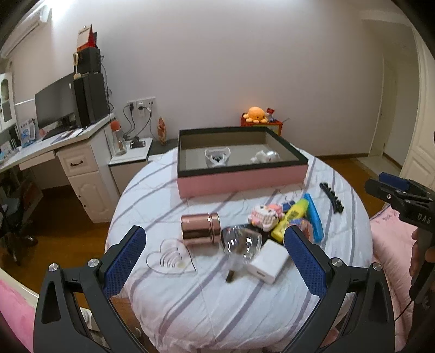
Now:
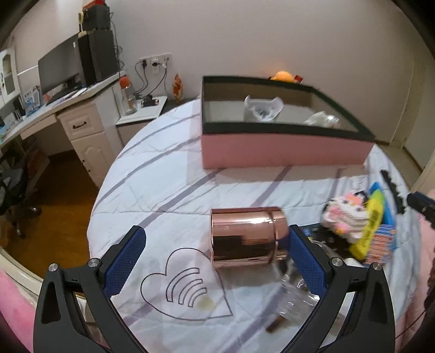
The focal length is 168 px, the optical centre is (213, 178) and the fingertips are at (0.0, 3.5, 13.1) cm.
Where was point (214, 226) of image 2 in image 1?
[182, 224]
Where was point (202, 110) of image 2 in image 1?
[178, 163]
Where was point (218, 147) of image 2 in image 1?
[188, 185]
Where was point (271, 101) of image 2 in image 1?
[223, 149]
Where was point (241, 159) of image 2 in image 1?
[203, 190]
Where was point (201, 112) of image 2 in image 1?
[177, 164]
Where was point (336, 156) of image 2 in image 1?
[275, 180]
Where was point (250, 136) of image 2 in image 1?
[209, 176]
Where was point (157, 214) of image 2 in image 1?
[154, 223]
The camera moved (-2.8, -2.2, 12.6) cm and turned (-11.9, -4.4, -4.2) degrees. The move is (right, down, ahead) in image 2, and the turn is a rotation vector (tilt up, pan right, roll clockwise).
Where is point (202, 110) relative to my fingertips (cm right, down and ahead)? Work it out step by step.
Same point in image 1: (178, 163)
Lens distortion: too large to triangulate
Depth ≈ 18.7 cm
Right of the camera ≈ -1.3 cm
Down from the camera ≈ -8.1 cm
From the fingertips = (right, down, depth) - fingertips = (-1.3, -8.1, 18.7) - (0.0, 3.5, 13.1) = (-1.3, -11.6, 5.6) cm
Would closing now pinch that exact spot? no
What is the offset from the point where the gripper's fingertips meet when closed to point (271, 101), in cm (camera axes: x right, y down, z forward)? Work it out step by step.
Same point in image 1: (223, 149)
Lens distortion: too large to triangulate
Depth ≈ 21.7 cm
Right of the camera ≈ 8.5 cm
Down from the camera ≈ -11.2 cm
From the fingertips = (right, down, depth) - fingertips = (8.5, -11.2, 21.7) - (0.0, 3.5, 13.1) = (8.5, -14.7, 8.6) cm
Would closing now pinch that exact spot? no
